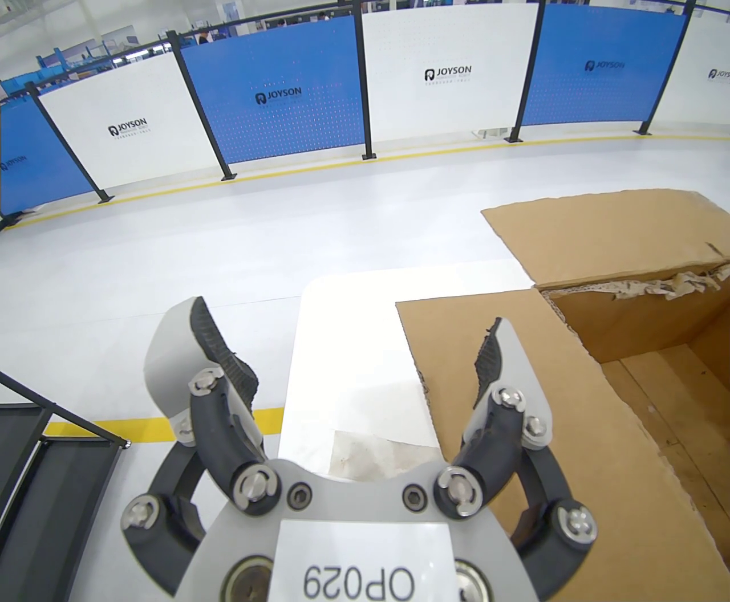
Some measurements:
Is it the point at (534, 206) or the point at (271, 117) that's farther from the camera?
point at (271, 117)
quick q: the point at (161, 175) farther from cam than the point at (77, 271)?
yes
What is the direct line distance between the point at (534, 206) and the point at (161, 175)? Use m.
3.39
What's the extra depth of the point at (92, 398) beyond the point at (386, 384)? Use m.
0.76
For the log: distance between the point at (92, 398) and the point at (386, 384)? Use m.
1.44
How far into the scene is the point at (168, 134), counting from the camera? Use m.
2.40
